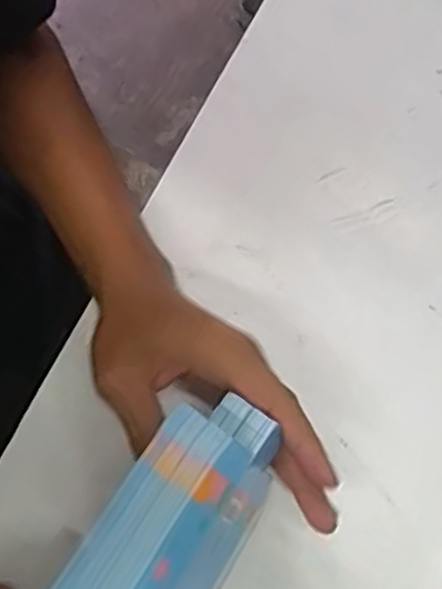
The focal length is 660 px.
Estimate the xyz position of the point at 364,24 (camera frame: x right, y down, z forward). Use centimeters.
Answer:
(11.9, -22.5, 52.9)

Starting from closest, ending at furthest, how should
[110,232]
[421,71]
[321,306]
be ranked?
[110,232]
[321,306]
[421,71]

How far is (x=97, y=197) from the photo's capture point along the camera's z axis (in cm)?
39.6

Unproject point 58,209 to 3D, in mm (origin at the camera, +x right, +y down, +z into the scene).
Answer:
(-96, -52, 404)

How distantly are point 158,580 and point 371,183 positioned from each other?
11.84 inches

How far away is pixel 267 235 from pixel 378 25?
0.219m

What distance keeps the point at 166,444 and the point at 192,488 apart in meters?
0.021

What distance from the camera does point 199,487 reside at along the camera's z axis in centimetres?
28.1

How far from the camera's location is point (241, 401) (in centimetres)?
31.4

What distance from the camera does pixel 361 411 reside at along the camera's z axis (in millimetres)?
409

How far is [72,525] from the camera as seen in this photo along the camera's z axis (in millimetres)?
395

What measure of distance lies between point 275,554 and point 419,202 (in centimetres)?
25.0

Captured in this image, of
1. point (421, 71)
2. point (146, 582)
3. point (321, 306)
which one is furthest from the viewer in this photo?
point (421, 71)

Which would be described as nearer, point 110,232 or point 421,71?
point 110,232

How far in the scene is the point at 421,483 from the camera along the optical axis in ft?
1.282

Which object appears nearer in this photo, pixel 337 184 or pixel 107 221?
pixel 107 221

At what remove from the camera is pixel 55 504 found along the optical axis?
0.397 metres

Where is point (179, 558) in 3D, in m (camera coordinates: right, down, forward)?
(-0.016, 0.105, 0.281)

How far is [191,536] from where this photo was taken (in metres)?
0.282

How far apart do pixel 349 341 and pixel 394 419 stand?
0.055 m

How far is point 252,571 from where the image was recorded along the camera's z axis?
14.90 inches

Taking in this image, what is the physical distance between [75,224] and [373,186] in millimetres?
208
